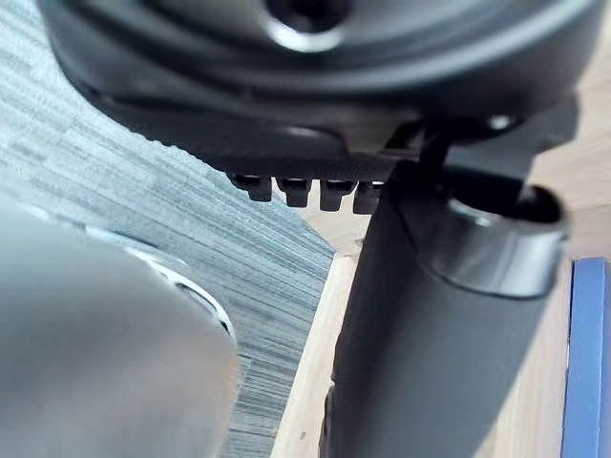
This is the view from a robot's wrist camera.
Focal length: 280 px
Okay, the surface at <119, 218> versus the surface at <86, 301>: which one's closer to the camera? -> the surface at <86, 301>
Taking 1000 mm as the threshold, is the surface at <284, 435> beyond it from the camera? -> no
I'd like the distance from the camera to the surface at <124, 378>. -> 119 mm
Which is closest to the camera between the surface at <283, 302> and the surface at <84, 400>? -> the surface at <84, 400>
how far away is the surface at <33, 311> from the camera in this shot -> 105 mm
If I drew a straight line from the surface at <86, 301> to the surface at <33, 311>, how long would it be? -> 18 mm
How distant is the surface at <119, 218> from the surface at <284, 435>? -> 550 mm
